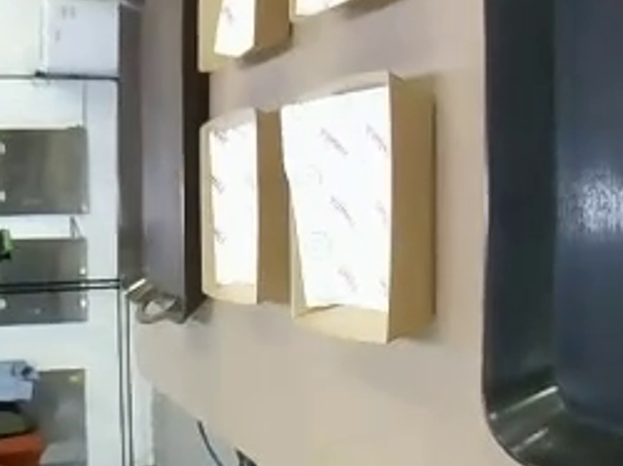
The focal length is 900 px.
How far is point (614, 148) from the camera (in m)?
0.333
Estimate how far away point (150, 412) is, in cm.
434.4
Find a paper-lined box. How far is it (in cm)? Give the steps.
Pixel: (245, 175)
Endpoints: (242, 114), (248, 303)
Size in pixels = √((248 - 242)² + (303 - 114)²) = 189 px
Real size ≈ 14.3 cm
Depth = focal length · real size / size in pixels = 900 · 14.3 / 189 = 68.1 cm
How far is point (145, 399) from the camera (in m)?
4.327
